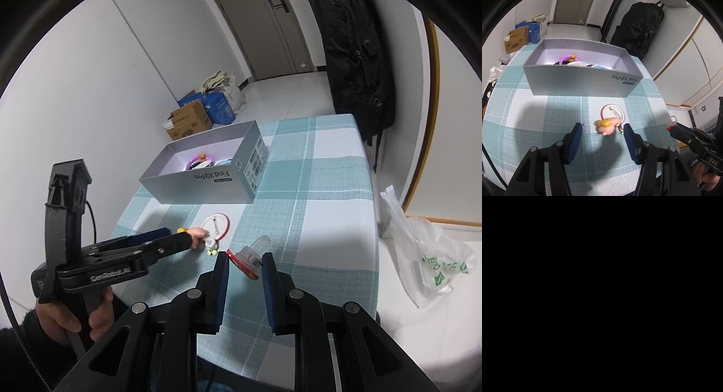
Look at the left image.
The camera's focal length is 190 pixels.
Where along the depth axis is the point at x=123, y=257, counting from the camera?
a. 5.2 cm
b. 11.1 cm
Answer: b
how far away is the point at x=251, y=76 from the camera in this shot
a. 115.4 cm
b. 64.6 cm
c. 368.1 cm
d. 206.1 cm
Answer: d
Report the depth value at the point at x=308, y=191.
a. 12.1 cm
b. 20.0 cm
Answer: b
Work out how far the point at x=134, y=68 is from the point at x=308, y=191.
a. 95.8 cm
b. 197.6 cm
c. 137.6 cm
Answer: c
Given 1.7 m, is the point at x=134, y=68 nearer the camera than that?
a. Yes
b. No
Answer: a
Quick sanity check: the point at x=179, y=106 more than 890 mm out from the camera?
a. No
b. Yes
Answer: b
